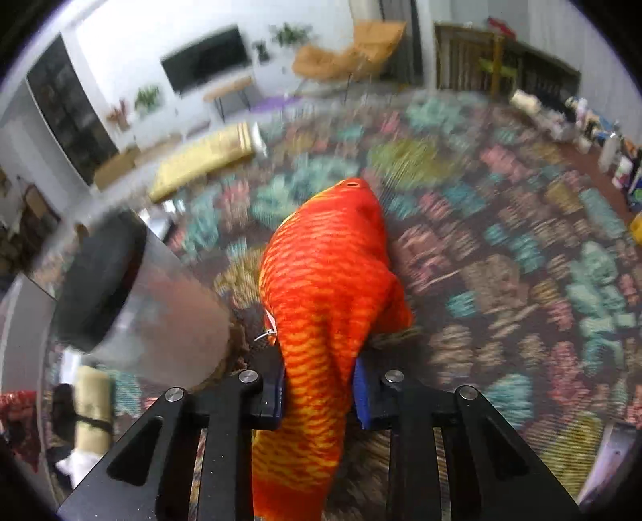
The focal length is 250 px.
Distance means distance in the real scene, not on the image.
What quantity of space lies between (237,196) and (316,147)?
0.409 ft

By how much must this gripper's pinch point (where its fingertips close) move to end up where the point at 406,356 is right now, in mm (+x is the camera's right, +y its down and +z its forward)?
(57, 22, 17)

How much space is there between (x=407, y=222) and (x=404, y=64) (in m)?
2.33

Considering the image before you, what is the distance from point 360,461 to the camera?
0.11 metres

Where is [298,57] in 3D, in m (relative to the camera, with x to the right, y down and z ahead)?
(-0.147, -1.608, 1.406)

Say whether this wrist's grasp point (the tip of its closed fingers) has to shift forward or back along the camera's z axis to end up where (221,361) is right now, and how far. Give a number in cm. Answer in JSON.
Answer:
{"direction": "forward", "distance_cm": 2.3}

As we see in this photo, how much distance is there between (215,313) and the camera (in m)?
0.15

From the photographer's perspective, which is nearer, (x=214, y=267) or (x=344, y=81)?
(x=214, y=267)

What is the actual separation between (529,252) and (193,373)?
28.4cm

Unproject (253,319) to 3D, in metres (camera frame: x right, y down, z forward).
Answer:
(-0.049, 0.041, 0.185)

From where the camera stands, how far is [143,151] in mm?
2095

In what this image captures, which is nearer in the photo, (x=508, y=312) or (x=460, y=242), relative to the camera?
(x=508, y=312)

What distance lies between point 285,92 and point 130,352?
2.69 m

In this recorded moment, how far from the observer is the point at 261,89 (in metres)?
1.98

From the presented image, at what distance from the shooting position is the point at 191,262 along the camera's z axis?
23.3 centimetres

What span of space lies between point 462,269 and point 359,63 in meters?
1.67

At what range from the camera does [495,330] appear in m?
0.14

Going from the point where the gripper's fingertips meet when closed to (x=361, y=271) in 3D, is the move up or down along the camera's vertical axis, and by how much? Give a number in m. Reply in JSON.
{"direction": "up", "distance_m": 0.035}

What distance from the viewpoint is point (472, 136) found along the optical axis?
27.2cm

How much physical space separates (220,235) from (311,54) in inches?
78.75

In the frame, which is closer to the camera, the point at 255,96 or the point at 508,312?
the point at 508,312

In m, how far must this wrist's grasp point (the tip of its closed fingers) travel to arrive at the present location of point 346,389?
0.04

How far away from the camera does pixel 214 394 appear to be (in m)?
0.07

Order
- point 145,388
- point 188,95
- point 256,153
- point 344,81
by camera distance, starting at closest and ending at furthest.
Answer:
1. point 145,388
2. point 256,153
3. point 344,81
4. point 188,95

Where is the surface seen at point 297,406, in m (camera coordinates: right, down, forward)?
(-0.007, 0.053, 0.082)

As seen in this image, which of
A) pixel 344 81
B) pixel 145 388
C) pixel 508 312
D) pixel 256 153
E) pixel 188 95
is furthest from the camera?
pixel 188 95

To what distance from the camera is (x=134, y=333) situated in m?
0.09
